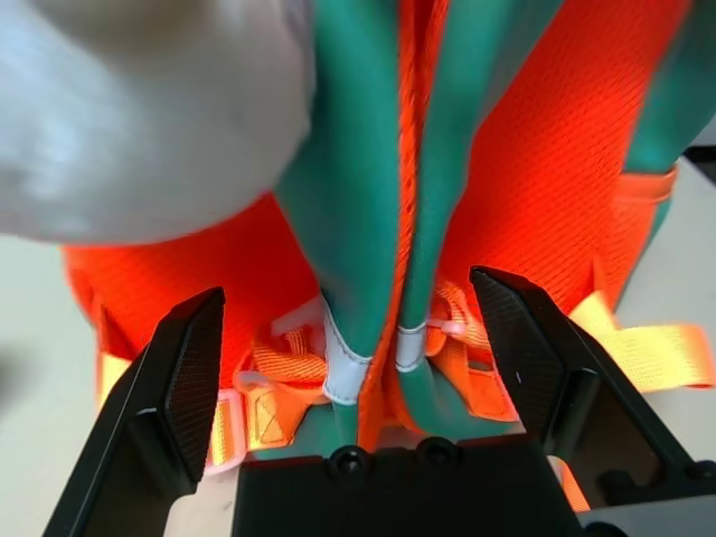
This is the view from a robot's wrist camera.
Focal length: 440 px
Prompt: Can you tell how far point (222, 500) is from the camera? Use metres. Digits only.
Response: 0.209

